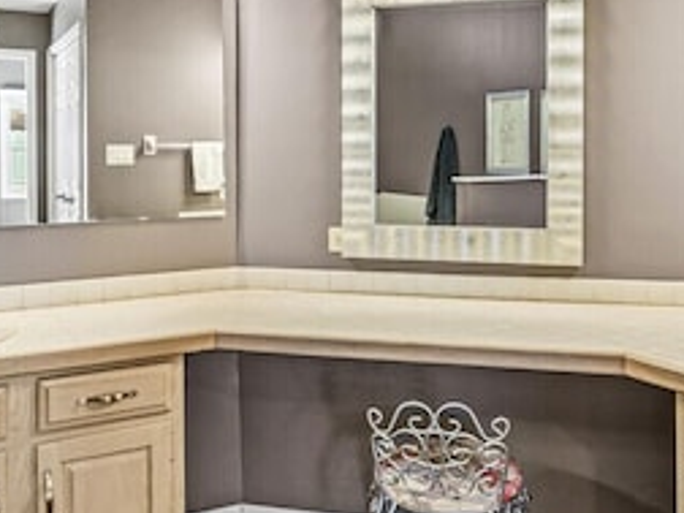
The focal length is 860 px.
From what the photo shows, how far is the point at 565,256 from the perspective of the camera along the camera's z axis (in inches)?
103

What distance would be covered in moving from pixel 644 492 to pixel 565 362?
0.78m

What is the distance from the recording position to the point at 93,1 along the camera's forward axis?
2.73 m

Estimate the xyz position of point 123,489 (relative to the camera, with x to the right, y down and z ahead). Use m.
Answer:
(-0.56, 0.59, 2.34)

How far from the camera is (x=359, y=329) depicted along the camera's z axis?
235 centimetres

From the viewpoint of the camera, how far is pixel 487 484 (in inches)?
85.4

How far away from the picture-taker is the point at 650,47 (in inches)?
98.0

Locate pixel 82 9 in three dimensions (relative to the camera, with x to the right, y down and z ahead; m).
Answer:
(-0.82, -0.79, 2.72)

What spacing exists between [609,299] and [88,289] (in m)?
1.63

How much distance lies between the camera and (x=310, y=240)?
2950 mm

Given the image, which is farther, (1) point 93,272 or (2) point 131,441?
(1) point 93,272

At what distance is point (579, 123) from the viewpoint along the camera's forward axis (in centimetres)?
257

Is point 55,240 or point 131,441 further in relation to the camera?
point 55,240

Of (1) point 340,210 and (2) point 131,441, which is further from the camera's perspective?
(1) point 340,210

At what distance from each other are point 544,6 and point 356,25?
2.00ft

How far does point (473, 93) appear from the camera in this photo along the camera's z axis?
2.68 meters

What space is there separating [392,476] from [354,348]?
33 centimetres

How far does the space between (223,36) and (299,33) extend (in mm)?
267

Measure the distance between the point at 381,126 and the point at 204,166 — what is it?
62 centimetres

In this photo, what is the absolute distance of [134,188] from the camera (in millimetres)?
2849

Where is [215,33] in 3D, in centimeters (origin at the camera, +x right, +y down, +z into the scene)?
(-43, -76, 291)
